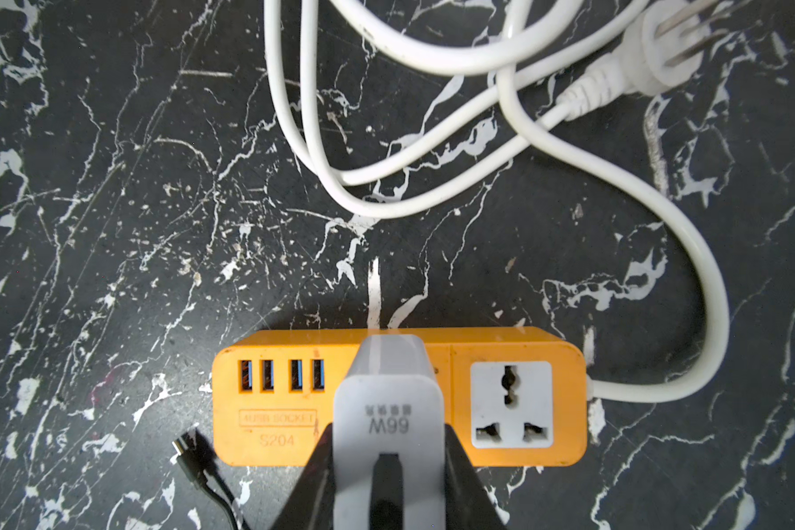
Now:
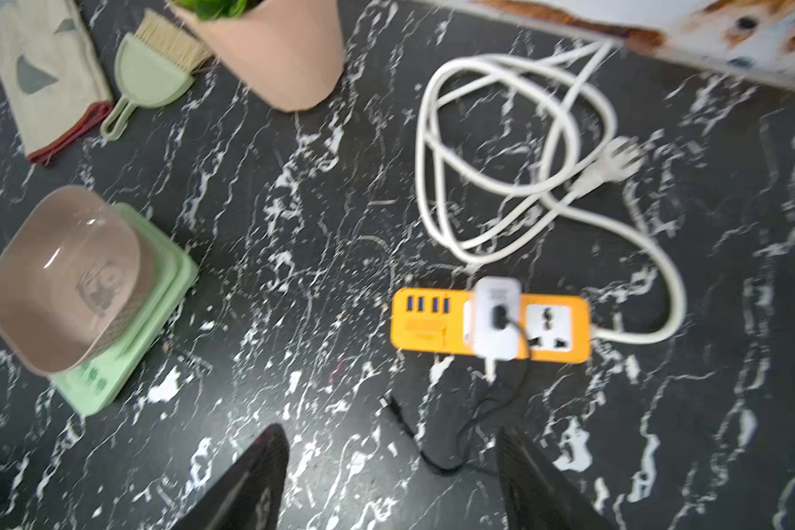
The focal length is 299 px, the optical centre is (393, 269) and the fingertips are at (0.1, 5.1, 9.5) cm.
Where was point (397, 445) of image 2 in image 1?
[203, 514]
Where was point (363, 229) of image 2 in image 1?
[165, 124]
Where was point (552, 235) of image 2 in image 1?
[508, 178]
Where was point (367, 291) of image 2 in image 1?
[166, 246]
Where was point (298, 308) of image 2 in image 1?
[35, 263]
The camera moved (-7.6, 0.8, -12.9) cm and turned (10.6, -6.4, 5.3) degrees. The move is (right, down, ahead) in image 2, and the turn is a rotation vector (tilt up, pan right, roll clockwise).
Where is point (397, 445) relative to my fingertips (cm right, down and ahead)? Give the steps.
Same point in image 1: (203, 514)
Lens distortion: small
Without the rotation = (203, 514) rotated by (-10.6, 6.4, -5.3) degrees = (244, 621)
Parallax in y = 621 - 445 = 176 px
Pixels from centre = 621 - 269 = 352 px
Depth = (focal length × move down - pixels from centre × move ahead) / parallax = (299 × 0.8 - 352 × (-12.9)) / 176 = (239.2 - (-4540.8)) / 176 = 4780 / 176 = 27.2 cm
Right of the camera ≈ 0.4 cm
Down from the camera ≈ 15.0 cm
From the fingertips = (right, down, depth) - fingertips = (0.4, 15.0, 27.2) - (0.1, 5.1, 9.5) = (0.3, 9.9, 17.7) cm
Would the fingertips close on that exact spot? no
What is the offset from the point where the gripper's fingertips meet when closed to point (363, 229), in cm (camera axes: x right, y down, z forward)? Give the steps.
Same point in image 1: (165, 124)
Lens distortion: small
Without the rotation = (165, 124) rotated by (-10.6, 6.4, -5.3) degrees = (217, 212)
Parallax in x = 217 - 363 = -146 px
Pixels from centre = 217 - 393 = -176 px
Depth = (focal length × move right - pixels from centre × move ahead) / parallax = (299 × (-7.6) - (-176) × (-12.9)) / (-146) = (-2272.4 - 2270.4) / (-146) = -4542.8 / (-146) = 31.1 cm
Right of the camera ≈ -3.1 cm
Down from the camera ≈ -3.9 cm
From the fingertips = (right, down, depth) - fingertips = (-3.1, -3.9, 31.1) - (0.1, 5.1, 9.5) = (-3.2, -9.0, 21.6) cm
Would the fingertips close on that exact spot? no
